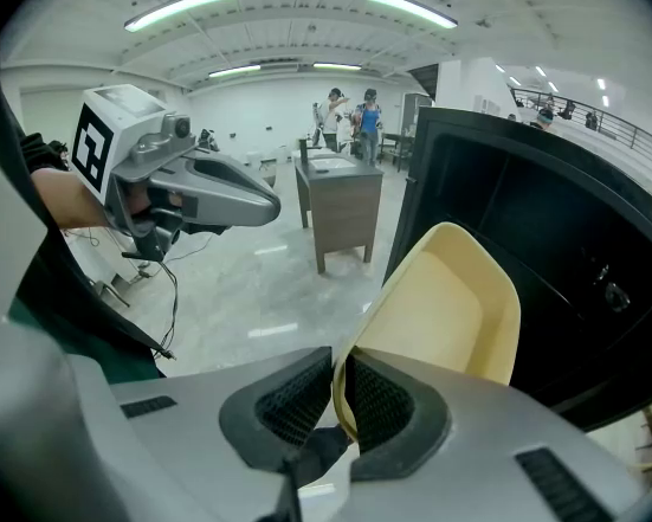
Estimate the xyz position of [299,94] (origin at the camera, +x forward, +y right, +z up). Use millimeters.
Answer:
(3585, -736, 4266)

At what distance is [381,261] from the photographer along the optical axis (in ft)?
4.911

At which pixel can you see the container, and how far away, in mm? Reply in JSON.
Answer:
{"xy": [450, 307], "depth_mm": 147}

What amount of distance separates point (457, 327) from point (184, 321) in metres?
1.585

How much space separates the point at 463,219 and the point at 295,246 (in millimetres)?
1553

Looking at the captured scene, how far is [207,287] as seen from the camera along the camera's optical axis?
4.501 feet

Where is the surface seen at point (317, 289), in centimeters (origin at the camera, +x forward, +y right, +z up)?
(131.6, -6.2, -21.1)

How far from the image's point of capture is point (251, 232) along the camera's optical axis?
1.973 m

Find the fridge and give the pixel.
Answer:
(550, 255)

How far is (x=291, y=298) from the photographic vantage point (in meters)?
1.269

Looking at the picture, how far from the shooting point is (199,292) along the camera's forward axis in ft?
4.346

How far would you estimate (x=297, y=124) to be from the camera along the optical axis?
13.464 ft

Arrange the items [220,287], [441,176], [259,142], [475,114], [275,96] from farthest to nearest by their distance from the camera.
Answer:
[259,142], [275,96], [220,287], [441,176], [475,114]

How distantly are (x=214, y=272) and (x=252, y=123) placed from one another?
14.889 feet

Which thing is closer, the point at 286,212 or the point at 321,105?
the point at 286,212

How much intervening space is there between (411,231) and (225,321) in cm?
129.0

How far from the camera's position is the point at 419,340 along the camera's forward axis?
0.459 ft

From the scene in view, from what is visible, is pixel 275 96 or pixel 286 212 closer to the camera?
pixel 286 212

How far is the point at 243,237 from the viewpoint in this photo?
1902 mm
